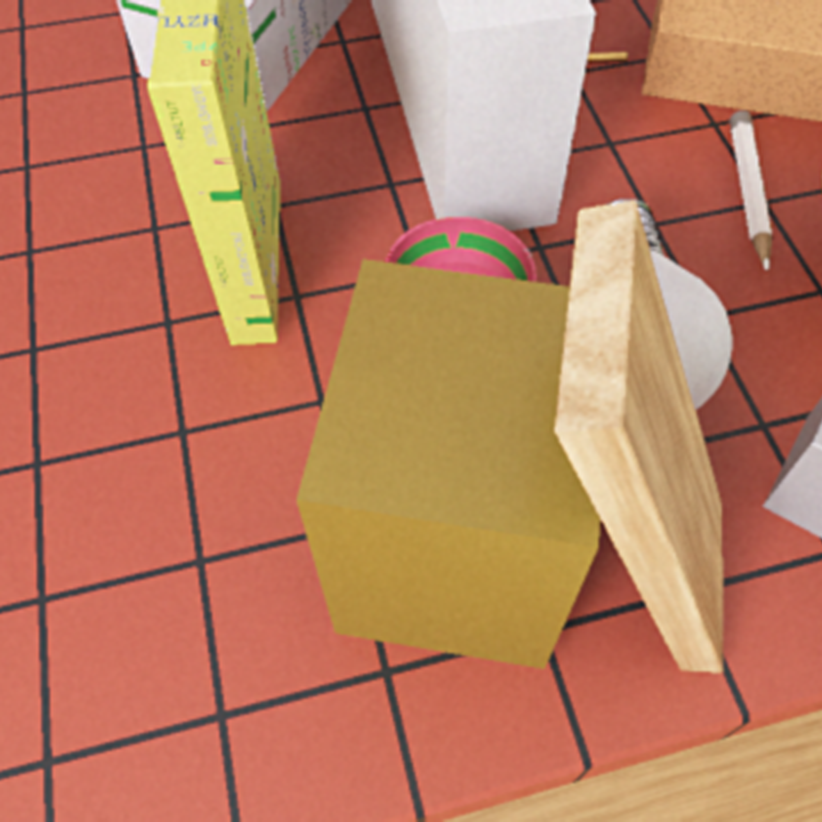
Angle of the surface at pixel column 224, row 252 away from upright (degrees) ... 0
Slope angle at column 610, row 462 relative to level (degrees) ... 90
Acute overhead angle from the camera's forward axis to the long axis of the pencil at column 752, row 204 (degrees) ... 6
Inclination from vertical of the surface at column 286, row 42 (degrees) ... 0
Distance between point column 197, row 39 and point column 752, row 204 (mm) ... 240
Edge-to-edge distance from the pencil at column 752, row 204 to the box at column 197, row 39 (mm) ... 199
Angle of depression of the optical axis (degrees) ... 59
